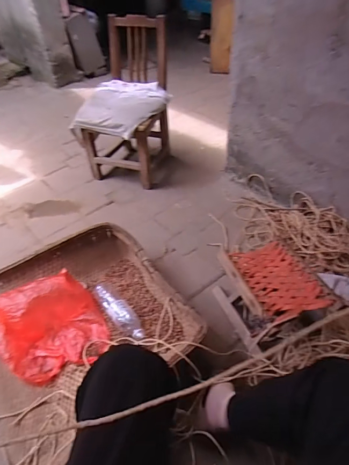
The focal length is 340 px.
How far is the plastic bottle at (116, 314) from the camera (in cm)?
101.5
